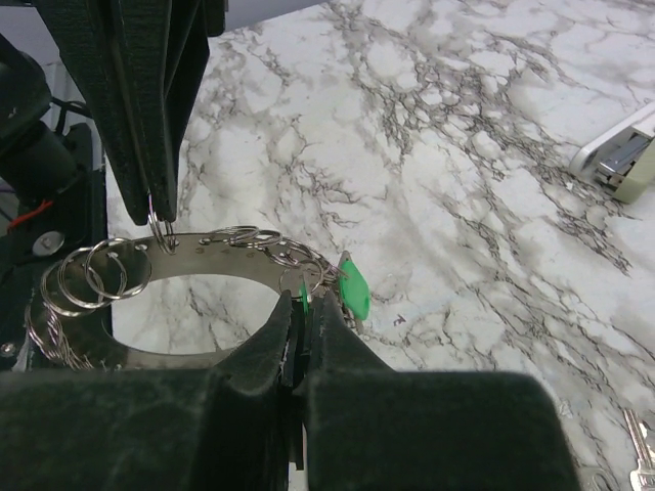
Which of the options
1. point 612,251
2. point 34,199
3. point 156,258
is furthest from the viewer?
point 34,199

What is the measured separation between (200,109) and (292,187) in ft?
0.61

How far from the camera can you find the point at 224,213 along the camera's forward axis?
373mm

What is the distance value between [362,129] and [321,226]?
0.434ft

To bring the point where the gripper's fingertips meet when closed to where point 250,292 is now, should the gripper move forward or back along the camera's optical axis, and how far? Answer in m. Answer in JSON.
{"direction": "forward", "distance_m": 0.171}

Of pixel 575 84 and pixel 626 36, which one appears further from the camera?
pixel 626 36

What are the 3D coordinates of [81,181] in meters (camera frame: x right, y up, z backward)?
(-0.260, 0.070, -0.414)

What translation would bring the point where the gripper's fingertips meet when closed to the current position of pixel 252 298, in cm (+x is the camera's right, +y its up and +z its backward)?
(-5.6, -2.0, -16.8)

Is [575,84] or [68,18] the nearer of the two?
[68,18]

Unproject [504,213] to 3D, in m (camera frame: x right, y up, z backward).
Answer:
(0.145, 0.029, -0.335)

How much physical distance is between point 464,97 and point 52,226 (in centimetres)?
43.7

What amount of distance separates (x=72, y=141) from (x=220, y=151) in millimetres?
186

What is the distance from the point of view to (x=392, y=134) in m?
0.41

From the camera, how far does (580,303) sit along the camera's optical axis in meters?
0.28

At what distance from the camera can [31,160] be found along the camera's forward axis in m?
0.37

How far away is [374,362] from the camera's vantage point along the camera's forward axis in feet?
0.27

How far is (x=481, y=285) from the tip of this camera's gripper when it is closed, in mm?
191

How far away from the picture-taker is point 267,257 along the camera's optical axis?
18.0 centimetres

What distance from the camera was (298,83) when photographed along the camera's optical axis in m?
0.48

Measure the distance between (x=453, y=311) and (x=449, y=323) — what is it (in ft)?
0.04

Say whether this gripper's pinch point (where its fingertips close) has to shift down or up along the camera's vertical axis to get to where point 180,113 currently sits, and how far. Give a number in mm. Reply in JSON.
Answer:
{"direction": "up", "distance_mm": 69}

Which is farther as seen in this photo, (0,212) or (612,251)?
(0,212)

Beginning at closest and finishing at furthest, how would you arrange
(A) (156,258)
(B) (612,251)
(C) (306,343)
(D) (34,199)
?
(C) (306,343)
(A) (156,258)
(B) (612,251)
(D) (34,199)

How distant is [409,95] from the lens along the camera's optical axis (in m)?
0.44

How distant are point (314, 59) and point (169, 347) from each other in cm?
39.2

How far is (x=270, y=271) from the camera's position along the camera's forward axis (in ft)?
0.60

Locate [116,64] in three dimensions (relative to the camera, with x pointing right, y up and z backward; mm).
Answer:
(-58, 50, -108)
